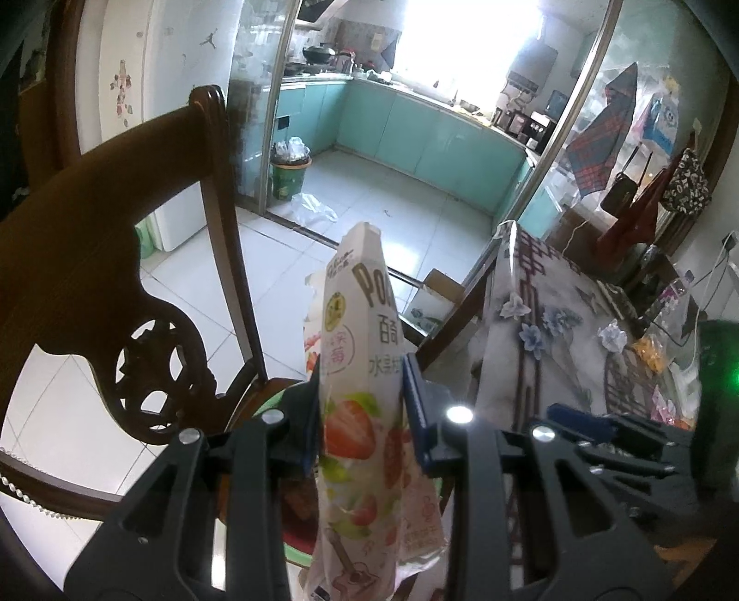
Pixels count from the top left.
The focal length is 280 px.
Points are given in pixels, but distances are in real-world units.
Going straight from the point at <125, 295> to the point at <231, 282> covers 17.8 centimeters.
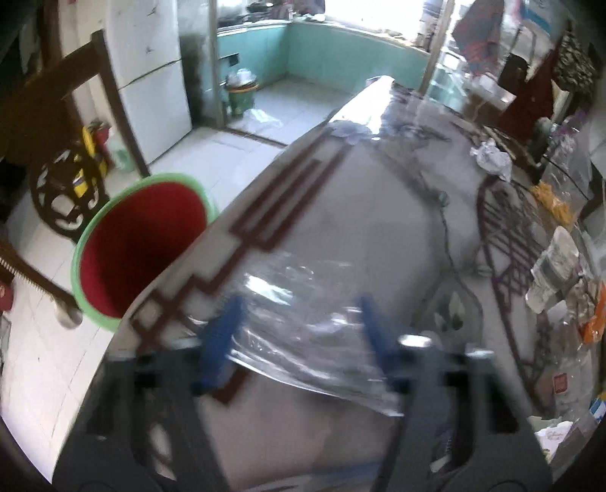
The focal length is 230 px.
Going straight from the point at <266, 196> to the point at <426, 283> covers 16.0 centimeters.
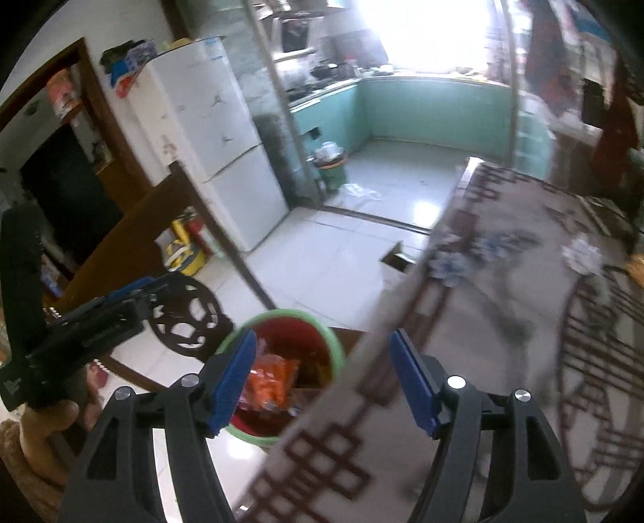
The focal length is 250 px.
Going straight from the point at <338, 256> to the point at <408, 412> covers 127.0 centimeters.
